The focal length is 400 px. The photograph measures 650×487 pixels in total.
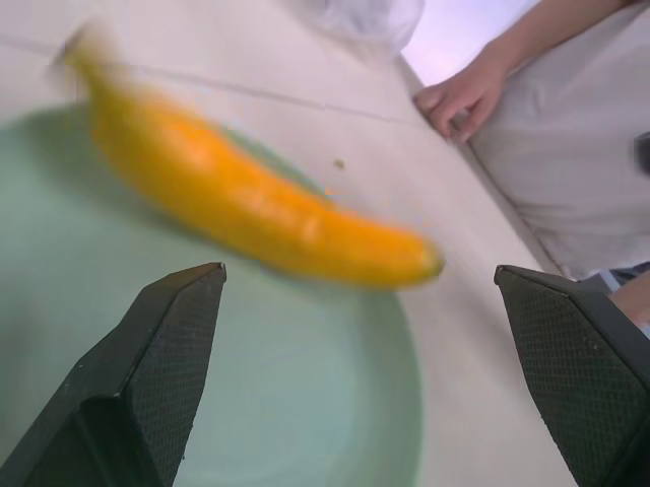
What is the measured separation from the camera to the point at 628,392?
2.36 inches

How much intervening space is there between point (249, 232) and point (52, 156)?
0.08 meters

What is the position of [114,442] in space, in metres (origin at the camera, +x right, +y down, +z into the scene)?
(-0.031, 0.029, 0.058)

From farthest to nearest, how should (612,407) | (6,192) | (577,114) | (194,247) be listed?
(577,114), (194,247), (6,192), (612,407)

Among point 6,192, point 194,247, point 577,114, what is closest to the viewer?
point 6,192

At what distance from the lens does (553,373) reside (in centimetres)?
7.8

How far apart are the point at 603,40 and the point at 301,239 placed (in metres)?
0.58

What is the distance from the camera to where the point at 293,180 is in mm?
251

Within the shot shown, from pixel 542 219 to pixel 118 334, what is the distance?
664 millimetres

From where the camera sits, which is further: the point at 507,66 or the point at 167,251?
the point at 507,66

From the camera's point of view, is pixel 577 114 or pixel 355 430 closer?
pixel 355 430

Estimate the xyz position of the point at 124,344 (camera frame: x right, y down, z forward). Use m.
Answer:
(-0.033, 0.016, 0.064)

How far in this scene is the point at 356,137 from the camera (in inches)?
14.91

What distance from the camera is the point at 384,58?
568mm

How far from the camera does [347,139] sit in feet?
1.18

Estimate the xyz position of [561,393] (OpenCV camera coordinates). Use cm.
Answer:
(4.5, 2.8, 7.6)

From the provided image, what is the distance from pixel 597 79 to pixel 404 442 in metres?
0.56

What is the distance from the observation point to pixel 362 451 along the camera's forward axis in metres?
0.17

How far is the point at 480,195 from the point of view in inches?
22.67

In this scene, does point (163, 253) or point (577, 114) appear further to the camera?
point (577, 114)

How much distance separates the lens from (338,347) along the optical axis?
7.76 inches

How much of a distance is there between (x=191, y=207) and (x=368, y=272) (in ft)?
0.29

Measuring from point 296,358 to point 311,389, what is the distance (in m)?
0.01
